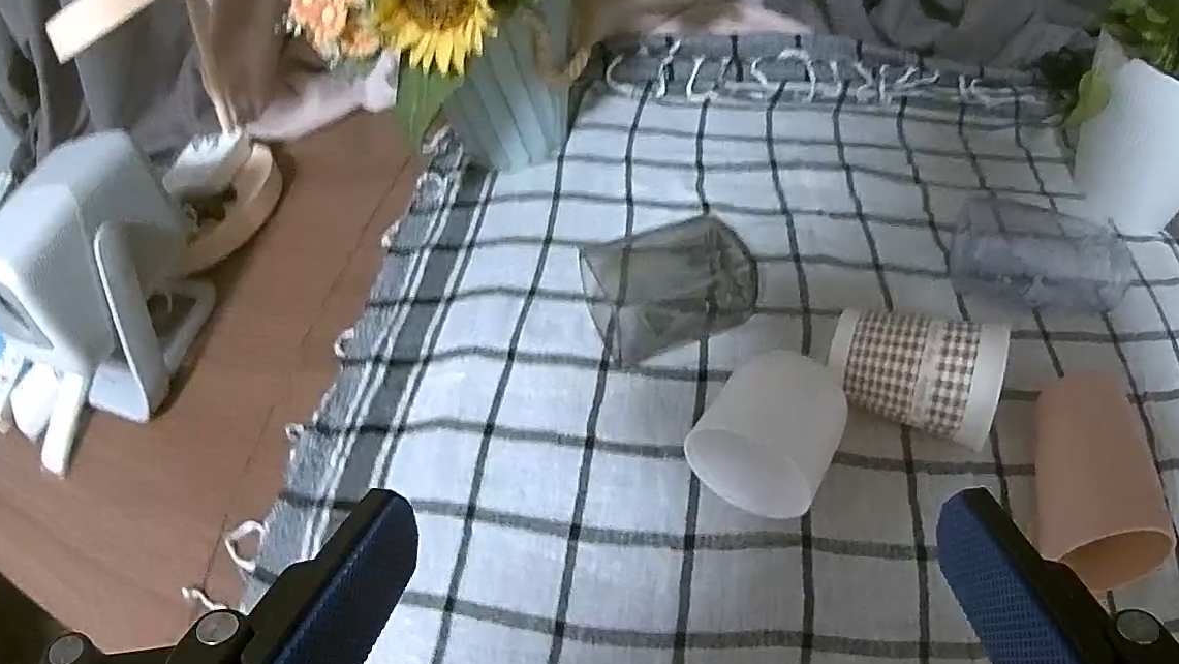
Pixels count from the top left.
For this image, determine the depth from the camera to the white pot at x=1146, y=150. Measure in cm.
39.2 cm.
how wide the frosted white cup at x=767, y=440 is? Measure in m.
0.062 m.
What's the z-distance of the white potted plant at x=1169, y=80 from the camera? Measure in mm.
337 mm.
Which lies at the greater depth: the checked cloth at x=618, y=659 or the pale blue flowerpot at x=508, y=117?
The pale blue flowerpot.
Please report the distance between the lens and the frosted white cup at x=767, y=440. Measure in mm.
273 mm.
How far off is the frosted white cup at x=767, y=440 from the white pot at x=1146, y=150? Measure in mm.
400 mm.
